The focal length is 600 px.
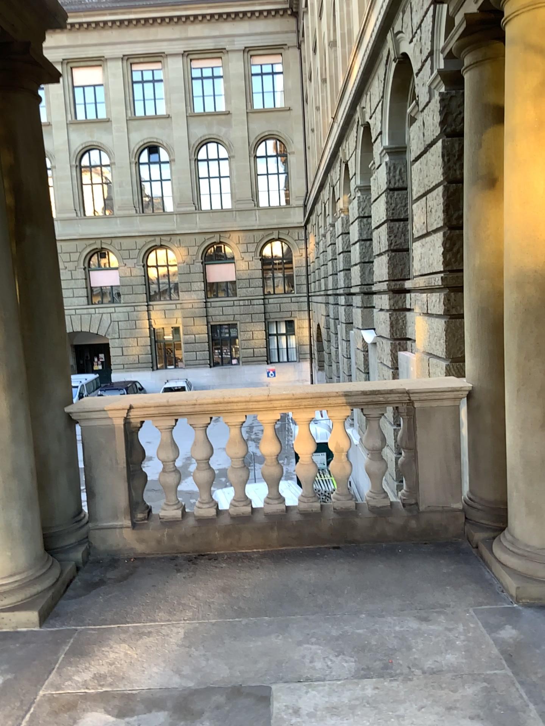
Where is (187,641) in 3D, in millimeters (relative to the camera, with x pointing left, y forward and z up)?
(395, 2834, -1345)

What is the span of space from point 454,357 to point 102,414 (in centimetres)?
223

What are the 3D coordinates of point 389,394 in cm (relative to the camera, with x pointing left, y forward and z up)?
(-74, 381, -25)

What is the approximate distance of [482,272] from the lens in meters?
3.59

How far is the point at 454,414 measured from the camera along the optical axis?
12.3 feet

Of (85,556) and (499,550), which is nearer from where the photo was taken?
(499,550)

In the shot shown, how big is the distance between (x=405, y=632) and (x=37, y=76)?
146 inches

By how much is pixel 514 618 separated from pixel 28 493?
2527mm

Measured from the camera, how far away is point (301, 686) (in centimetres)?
246

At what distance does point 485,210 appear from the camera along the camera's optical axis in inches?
135

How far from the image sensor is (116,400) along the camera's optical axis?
3.74 metres

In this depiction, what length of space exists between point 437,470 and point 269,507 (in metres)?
1.09

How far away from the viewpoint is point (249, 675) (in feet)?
8.38

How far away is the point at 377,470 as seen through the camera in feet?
12.9

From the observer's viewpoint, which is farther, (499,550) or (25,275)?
(25,275)

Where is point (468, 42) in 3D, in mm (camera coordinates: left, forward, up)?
(-1156, 3537, 1835)

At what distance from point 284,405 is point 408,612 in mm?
1365

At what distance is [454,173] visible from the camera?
12.4 ft

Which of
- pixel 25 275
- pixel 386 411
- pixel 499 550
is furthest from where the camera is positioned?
pixel 386 411

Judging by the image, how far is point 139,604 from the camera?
3201 millimetres

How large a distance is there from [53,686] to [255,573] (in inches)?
49.6

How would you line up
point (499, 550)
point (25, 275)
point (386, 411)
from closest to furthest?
point (499, 550) → point (25, 275) → point (386, 411)
